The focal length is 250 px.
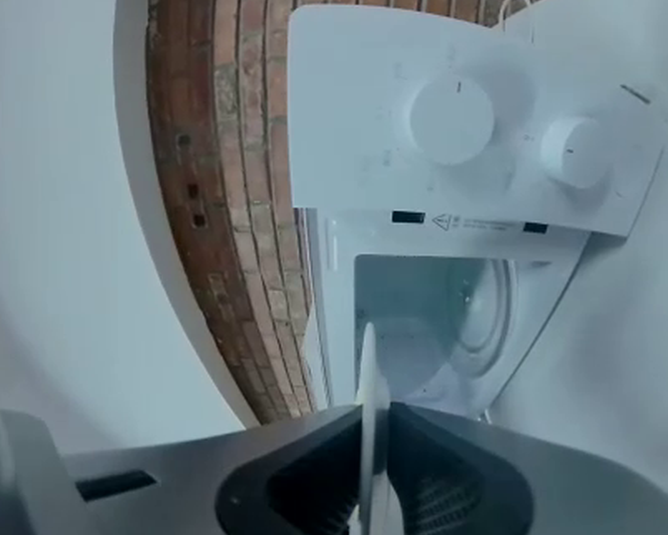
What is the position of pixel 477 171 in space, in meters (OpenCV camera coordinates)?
(0.072, -0.051, 0.113)

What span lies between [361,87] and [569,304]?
269mm

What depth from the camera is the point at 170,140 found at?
1.734 feet

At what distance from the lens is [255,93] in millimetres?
471

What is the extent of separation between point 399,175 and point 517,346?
0.25 m

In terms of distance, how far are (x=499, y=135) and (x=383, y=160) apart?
0.06 meters

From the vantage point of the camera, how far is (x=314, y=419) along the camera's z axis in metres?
0.09

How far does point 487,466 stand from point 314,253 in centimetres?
16.0

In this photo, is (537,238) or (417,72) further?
(537,238)

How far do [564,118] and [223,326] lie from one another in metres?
0.92

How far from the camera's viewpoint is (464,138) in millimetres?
89

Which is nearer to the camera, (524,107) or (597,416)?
(524,107)

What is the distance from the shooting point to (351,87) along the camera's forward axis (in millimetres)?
100

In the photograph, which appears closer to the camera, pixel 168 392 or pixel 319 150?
pixel 319 150

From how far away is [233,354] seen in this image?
0.89 m

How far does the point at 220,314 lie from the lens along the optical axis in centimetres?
78.9

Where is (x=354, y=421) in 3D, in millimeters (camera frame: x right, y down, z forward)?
(6, 60, 88)

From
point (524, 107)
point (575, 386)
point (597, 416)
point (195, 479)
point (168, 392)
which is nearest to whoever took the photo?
point (195, 479)

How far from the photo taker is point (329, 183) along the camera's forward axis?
0.423ft

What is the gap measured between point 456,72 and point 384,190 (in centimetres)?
6.6

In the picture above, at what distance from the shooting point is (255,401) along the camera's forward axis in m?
1.06

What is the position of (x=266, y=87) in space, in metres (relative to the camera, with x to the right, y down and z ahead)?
(-0.149, -0.364, 0.463)

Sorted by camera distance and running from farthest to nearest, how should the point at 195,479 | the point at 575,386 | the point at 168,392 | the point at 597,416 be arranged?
the point at 168,392 > the point at 575,386 > the point at 597,416 > the point at 195,479
